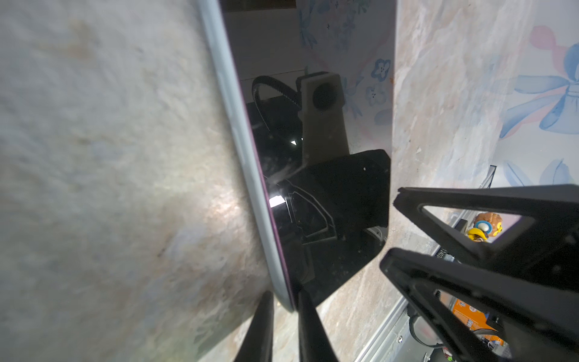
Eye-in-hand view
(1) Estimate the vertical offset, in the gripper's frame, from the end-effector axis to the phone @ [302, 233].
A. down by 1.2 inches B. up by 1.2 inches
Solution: B
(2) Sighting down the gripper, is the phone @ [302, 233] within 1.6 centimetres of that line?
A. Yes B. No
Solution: B
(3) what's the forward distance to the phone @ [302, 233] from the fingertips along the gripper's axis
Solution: 0.4 inches
